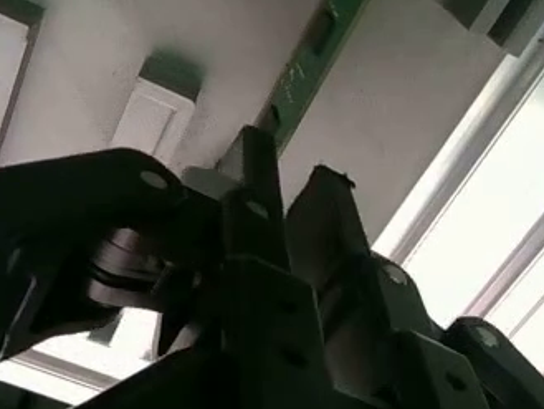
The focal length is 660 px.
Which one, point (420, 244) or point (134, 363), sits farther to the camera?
point (134, 363)

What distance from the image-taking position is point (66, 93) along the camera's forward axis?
0.613 ft

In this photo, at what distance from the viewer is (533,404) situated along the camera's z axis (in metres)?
0.108

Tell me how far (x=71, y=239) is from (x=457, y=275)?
16.7cm

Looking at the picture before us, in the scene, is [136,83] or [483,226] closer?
[136,83]

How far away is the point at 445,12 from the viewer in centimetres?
17.8

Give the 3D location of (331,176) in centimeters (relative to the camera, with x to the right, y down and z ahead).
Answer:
(1.4, -0.7, 15.5)

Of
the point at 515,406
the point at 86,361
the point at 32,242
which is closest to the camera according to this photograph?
the point at 32,242

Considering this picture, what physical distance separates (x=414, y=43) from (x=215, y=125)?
0.060m

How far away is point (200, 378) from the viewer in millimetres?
84

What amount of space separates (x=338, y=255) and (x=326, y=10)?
0.073 metres

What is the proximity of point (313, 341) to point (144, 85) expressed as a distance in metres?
0.107

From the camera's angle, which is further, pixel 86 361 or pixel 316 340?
pixel 86 361

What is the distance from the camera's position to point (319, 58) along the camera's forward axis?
6.51 inches

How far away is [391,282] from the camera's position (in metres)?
0.123

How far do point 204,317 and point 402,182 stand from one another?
115mm

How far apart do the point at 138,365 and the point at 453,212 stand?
13.2 cm

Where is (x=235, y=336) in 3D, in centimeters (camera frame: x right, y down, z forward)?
(-0.5, 1.7, 8.6)

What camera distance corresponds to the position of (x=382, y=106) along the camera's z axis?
19.2 cm

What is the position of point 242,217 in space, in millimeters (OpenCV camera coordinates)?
(-5, 2, 116)

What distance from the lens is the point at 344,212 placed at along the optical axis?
0.470ft

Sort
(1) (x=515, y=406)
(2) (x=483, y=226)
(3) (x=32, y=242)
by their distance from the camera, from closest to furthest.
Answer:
(3) (x=32, y=242) < (1) (x=515, y=406) < (2) (x=483, y=226)

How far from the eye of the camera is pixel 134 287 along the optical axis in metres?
0.109
